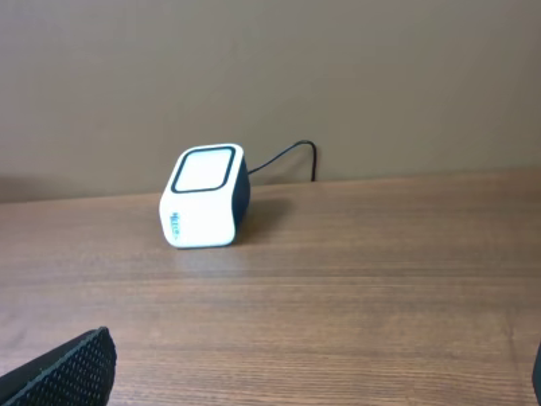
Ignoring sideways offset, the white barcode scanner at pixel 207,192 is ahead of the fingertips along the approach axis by 0.386 m.
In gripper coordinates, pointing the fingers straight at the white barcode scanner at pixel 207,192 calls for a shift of 0.137 m to the left and 0.139 m down.
